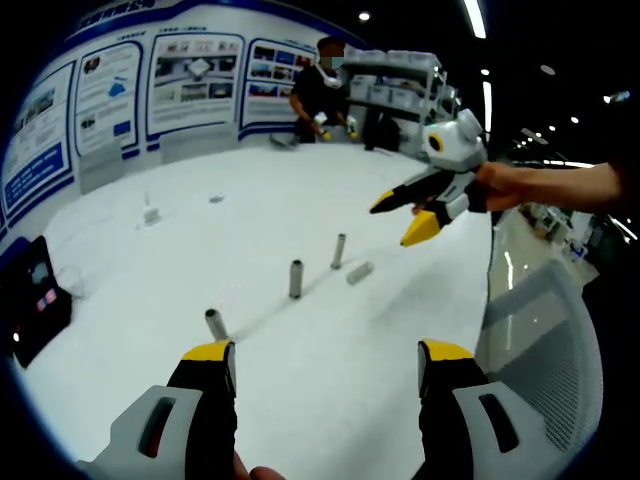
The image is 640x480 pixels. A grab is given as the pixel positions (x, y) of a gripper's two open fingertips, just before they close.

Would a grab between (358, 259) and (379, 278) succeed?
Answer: Yes

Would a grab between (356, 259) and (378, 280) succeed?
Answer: Yes

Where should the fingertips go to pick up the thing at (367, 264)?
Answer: [[339, 286], [373, 261]]

